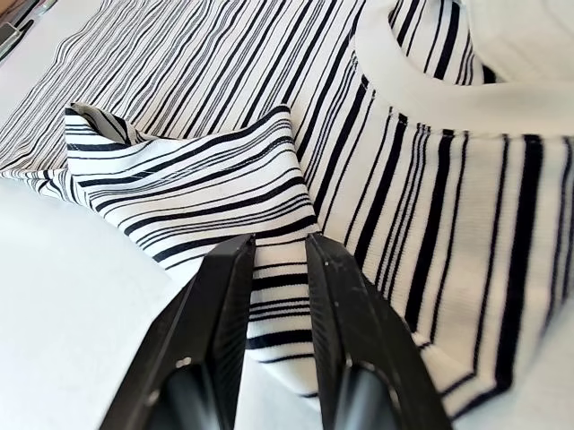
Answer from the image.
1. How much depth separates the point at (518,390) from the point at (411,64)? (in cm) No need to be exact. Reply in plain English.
The offset in depth of the point at (411,64) relative to the point at (518,390) is 5 cm.
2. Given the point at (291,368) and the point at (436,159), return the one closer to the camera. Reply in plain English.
Looking at the point at (291,368) and the point at (436,159), what sits nearer the lens is the point at (291,368).
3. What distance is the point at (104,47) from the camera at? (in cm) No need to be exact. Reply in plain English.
From where the picture was taken, the point at (104,47) is about 29 cm away.
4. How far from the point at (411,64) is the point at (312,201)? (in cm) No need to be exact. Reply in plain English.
The distance separating the point at (312,201) and the point at (411,64) is roughly 8 cm.
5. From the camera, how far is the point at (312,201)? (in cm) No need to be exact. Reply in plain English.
The depth of the point at (312,201) is 12 cm.
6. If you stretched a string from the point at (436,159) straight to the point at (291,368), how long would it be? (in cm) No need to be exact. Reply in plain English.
In the real scene, the point at (436,159) and the point at (291,368) are separated by 9 cm, point to point.
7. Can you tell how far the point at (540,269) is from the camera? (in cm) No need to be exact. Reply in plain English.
From where the picture was taken, the point at (540,269) is about 8 cm away.
